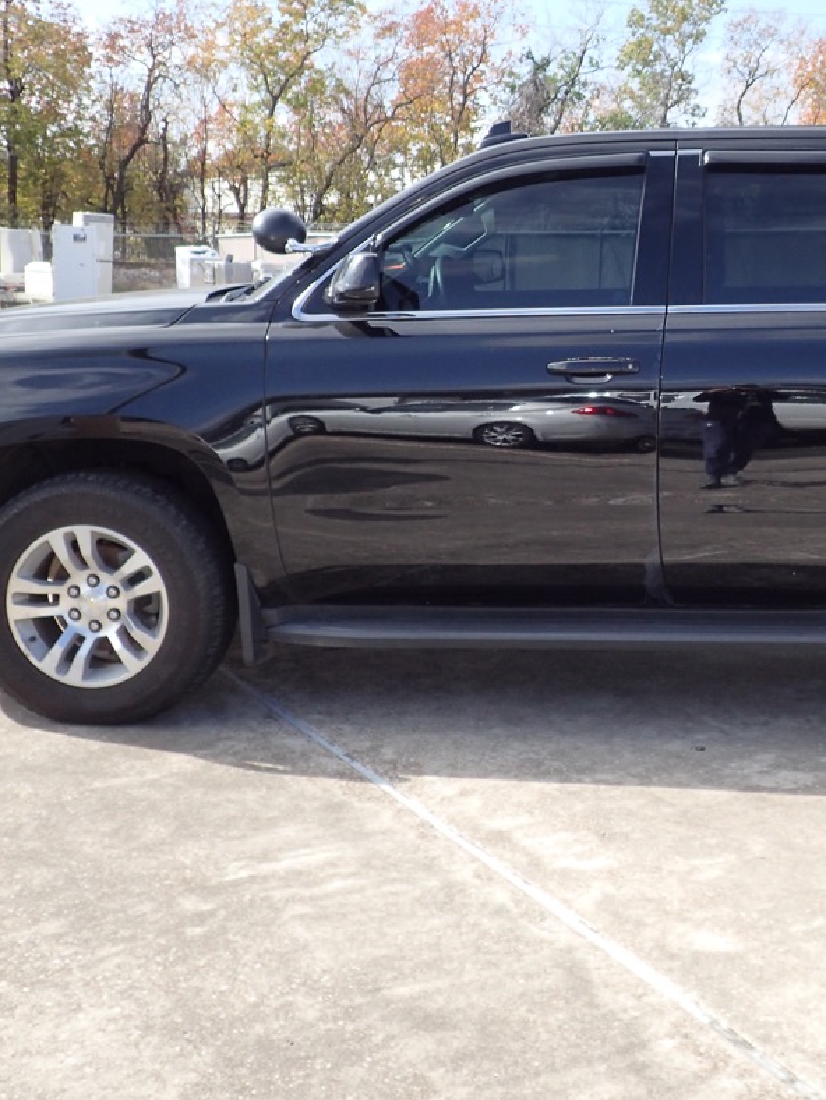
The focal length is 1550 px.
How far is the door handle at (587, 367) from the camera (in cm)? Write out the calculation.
Opposite edges: (546, 368), (639, 366)
True size ≈ 26.8 cm
Size in the image = √((639 - 546)² + (368 - 366)²) = 93 px
Distance = focal length · true size / size in the image = 1550 · 26.8 / 93 = 446.7 cm
